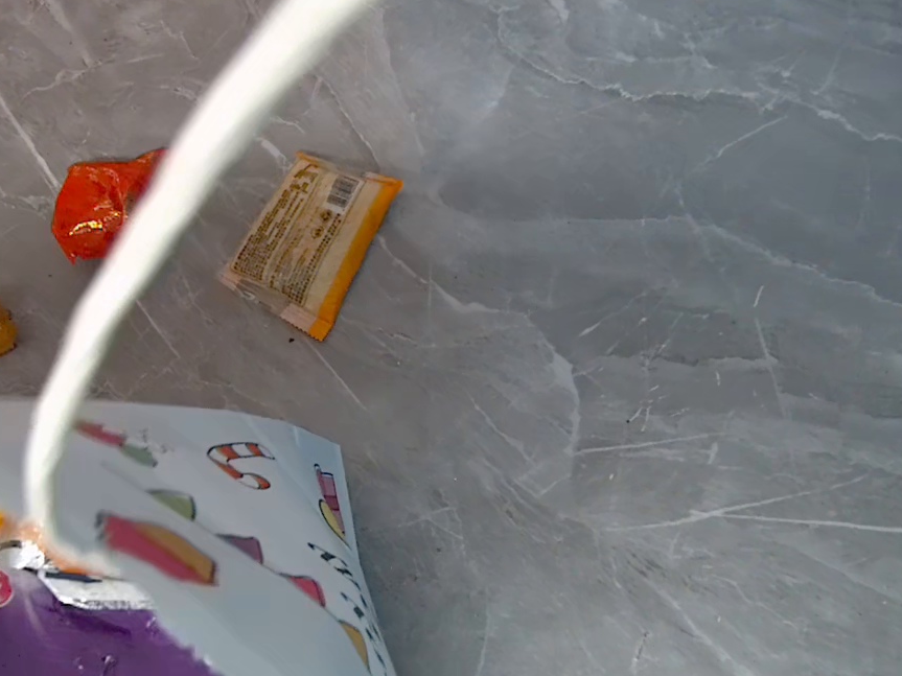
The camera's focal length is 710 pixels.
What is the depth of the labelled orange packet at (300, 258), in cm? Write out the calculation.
Real size: about 9.3 cm
Opposite edges: (270, 309), (352, 172)
Size in the image = sqrt((352 - 270)^2 + (309 - 172)^2) = 160 px
Distance from the camera = focal length * real size / size in the image = 710 * 9.3 / 160 = 41.3 cm
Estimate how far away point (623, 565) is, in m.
0.342
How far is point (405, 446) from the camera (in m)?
0.386
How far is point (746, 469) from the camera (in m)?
0.342
